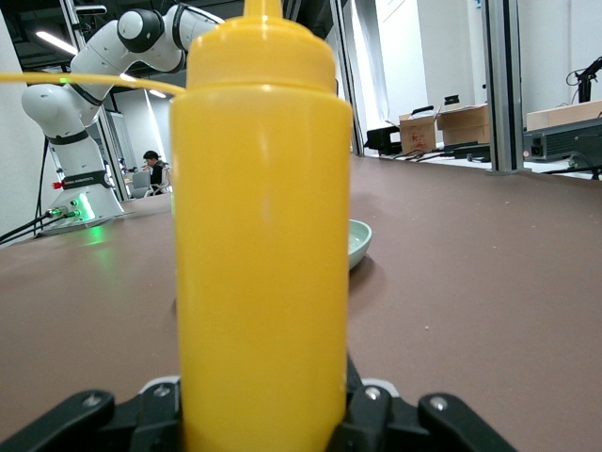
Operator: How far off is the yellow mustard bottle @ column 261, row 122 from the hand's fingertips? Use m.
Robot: 0.12m
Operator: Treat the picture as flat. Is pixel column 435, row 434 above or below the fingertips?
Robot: below
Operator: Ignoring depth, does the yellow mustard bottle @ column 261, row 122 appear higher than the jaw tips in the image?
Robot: yes
